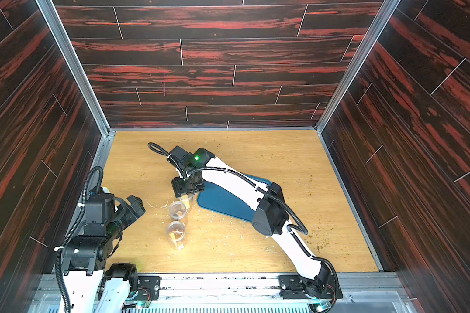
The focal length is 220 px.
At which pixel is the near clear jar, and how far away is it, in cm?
(176, 230), 79.1 cm
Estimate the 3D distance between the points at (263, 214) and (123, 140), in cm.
88.3
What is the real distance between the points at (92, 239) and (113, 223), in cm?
9.0
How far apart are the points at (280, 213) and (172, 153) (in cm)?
36.2
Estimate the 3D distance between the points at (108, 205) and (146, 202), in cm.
43.5
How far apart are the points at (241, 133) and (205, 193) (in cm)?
41.4
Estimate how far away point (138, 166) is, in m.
1.069
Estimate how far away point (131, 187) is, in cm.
100.7
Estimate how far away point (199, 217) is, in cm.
91.6
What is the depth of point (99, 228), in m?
0.504
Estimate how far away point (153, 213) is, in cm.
92.4
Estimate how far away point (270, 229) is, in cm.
57.2
